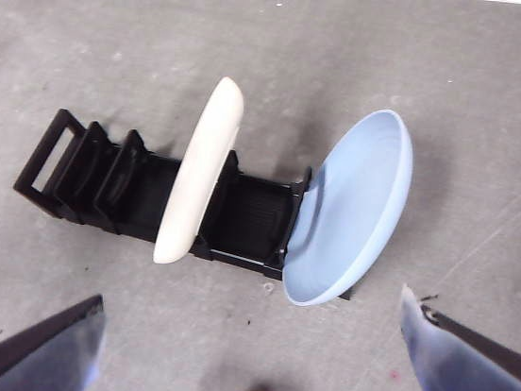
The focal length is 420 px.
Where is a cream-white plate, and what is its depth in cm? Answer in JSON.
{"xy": [201, 170], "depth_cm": 34.6}
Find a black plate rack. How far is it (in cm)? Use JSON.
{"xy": [109, 180], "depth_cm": 50.9}
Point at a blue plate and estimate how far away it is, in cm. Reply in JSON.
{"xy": [349, 209], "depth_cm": 43.3}
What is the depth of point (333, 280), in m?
0.341
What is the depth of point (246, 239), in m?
0.503
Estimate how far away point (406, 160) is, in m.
0.322
